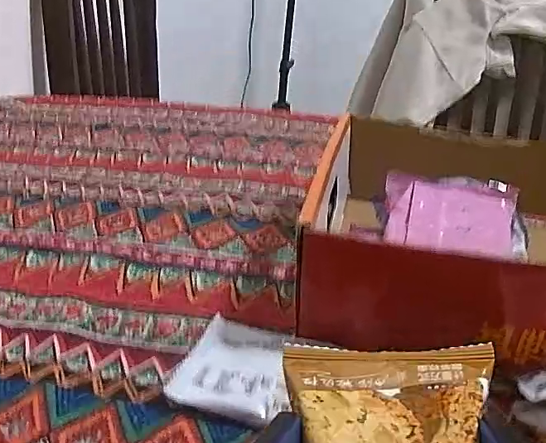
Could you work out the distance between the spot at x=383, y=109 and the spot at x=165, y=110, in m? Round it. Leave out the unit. 0.61
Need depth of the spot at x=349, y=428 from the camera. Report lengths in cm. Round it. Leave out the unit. 14
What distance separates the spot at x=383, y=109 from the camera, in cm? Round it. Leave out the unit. 122
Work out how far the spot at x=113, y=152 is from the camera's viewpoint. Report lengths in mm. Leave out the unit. 588
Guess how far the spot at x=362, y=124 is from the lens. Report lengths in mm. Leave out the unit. 480
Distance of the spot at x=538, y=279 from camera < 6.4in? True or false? false
